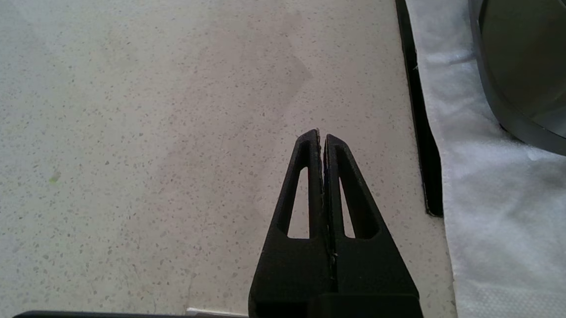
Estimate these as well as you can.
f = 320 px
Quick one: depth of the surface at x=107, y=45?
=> 44.1 centimetres
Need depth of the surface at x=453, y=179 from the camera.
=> 31.9 centimetres
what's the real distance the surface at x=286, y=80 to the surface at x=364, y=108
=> 10.4 centimetres
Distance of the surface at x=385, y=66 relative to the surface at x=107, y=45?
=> 38.1 centimetres
